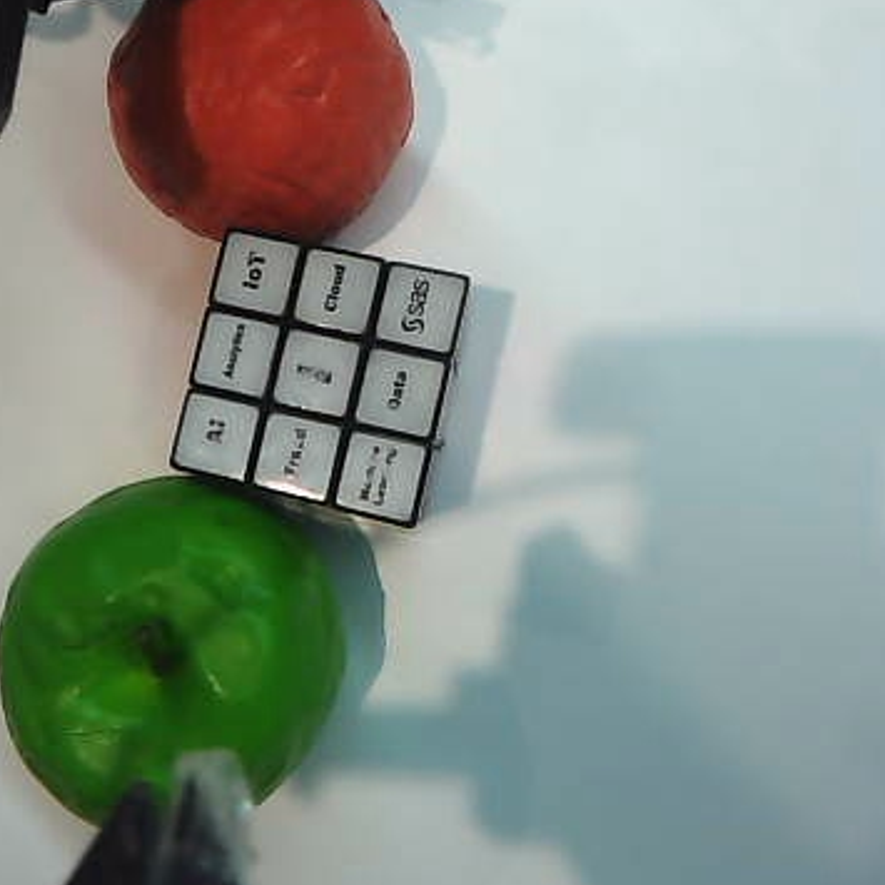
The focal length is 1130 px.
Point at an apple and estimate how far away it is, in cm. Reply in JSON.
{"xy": [170, 629], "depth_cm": 23.9}
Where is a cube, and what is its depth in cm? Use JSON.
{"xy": [325, 347], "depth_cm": 25.0}
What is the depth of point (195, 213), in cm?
27.3
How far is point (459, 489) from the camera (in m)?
0.299
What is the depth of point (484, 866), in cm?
28.9
